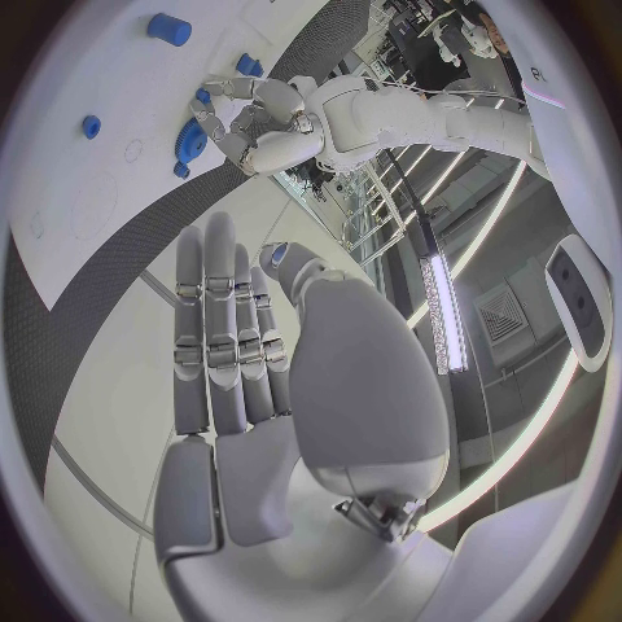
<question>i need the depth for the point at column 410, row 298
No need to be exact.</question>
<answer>1960 millimetres</answer>
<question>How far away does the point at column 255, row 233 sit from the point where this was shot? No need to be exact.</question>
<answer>1047 millimetres</answer>
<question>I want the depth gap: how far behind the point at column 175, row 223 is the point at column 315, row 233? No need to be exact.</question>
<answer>862 millimetres</answer>
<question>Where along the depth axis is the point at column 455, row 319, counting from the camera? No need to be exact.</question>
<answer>446 millimetres</answer>
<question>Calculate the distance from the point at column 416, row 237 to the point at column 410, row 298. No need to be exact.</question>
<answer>810 millimetres</answer>
